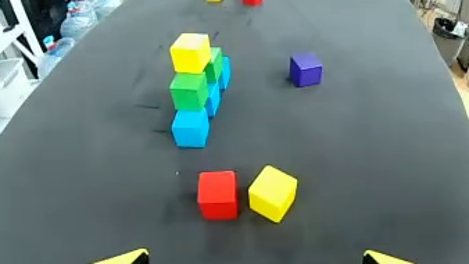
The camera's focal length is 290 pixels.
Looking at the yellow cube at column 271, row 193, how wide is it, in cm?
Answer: Roughly 3.6 centimeters
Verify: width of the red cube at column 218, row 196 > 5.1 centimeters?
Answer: No
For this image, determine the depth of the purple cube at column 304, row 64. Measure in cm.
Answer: Roughly 34.4 centimeters
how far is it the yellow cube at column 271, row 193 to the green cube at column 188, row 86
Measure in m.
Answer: Roughly 0.131 meters
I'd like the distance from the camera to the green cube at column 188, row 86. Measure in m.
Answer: Roughly 0.275 meters
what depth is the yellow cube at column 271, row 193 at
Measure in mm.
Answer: Roughly 235 millimeters
